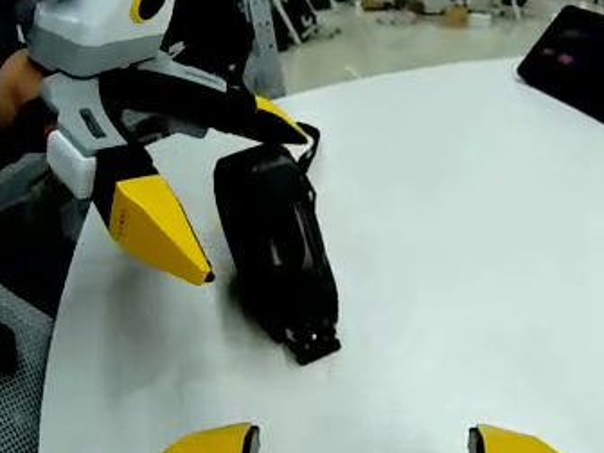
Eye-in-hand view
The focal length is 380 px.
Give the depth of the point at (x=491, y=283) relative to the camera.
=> Looks like 195 millimeters.
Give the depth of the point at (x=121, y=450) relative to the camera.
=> Looks like 171 millimeters.
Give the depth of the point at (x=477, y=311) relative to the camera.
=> Looks like 183 millimeters.
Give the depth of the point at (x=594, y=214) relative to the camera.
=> Looks like 212 millimeters.
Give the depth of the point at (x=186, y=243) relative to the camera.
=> Looks like 130 millimeters.
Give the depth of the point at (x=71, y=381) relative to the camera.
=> Looks like 215 millimeters.
